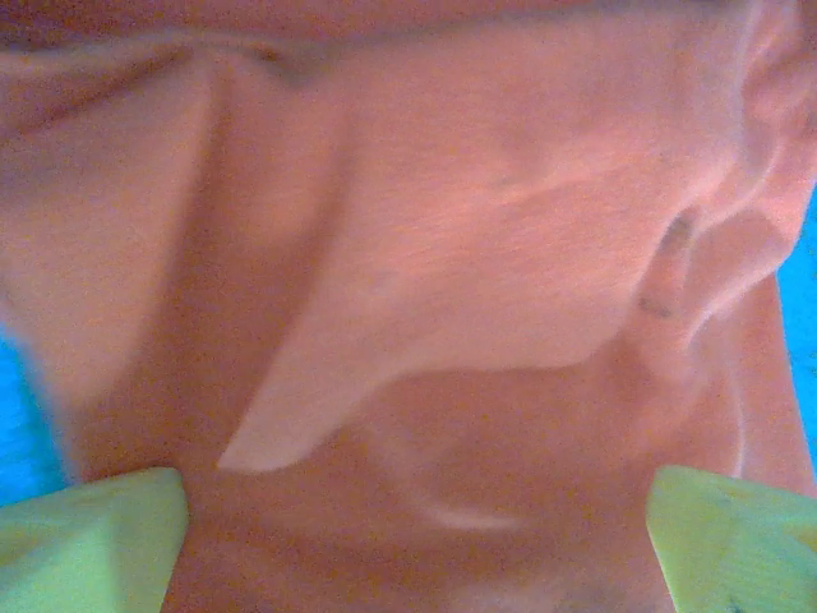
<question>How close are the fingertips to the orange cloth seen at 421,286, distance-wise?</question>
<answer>1.5 in.</answer>
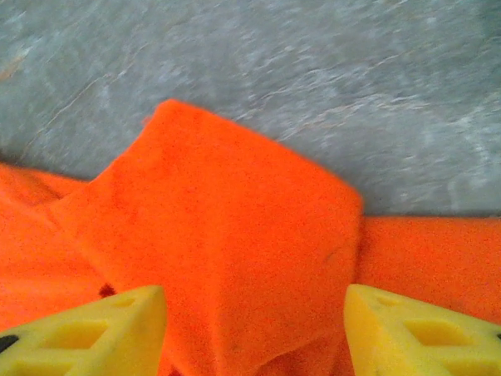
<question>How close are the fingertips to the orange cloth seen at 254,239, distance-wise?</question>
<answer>1.7 in.</answer>
